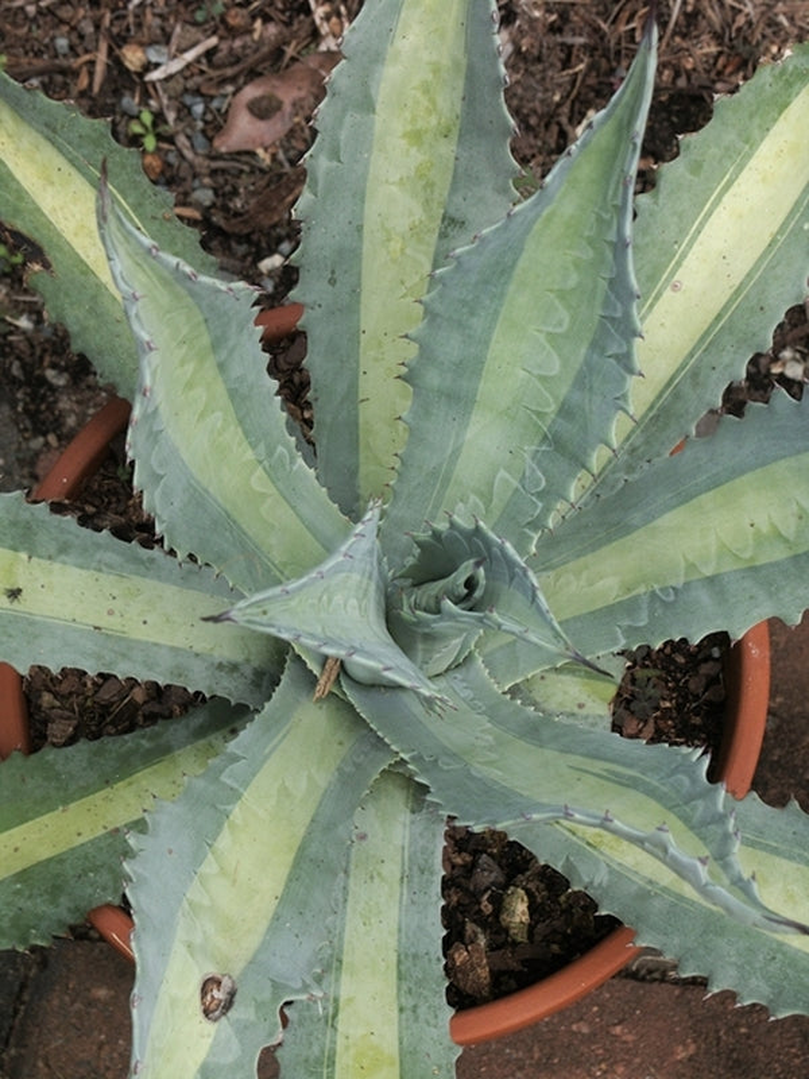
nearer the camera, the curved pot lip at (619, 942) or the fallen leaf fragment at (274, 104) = The curved pot lip
